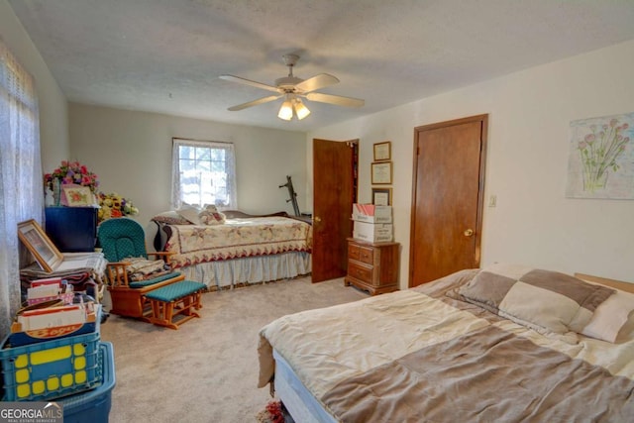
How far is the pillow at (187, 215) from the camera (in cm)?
418.8
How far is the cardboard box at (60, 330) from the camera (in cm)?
109.3
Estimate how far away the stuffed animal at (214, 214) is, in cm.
421.5
